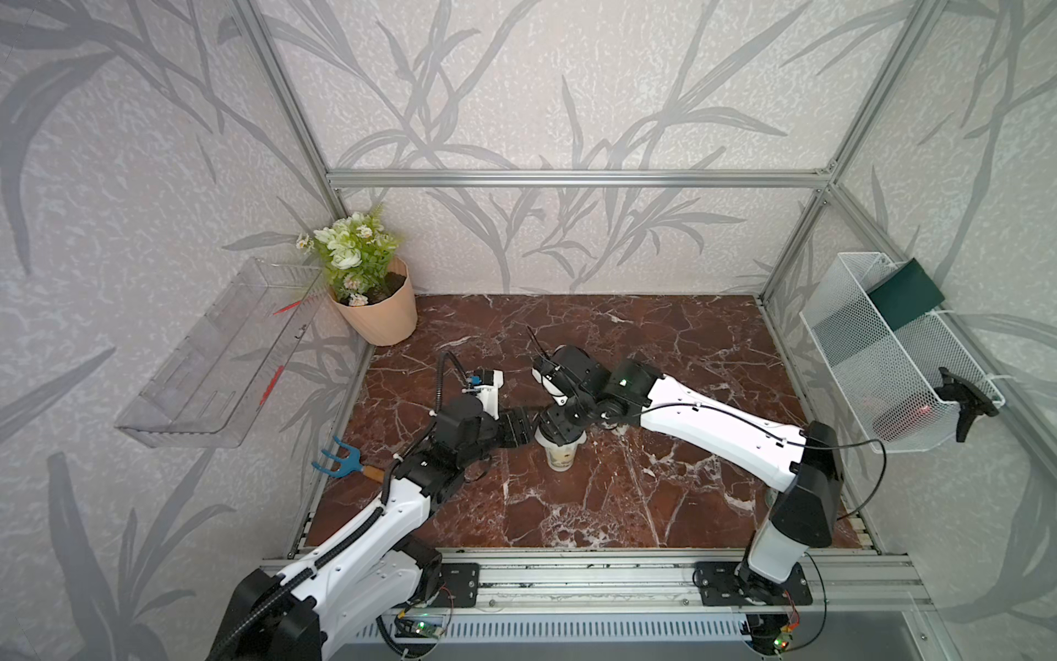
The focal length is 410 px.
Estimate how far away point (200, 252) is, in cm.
65.2
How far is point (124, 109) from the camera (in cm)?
53.8
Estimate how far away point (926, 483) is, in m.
0.743
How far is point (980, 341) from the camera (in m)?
0.648
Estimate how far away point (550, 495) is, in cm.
86.3
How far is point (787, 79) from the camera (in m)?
0.822
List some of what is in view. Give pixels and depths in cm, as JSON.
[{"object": "dark green card", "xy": [906, 294], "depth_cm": 73.9}, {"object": "potted white flower plant", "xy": [371, 285], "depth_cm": 104.2}, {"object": "blue plastic fork clip", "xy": [350, 464], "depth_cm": 90.2}]
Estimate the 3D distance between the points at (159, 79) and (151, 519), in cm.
63.0
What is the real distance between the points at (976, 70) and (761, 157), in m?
0.357
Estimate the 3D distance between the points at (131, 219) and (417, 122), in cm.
52.8
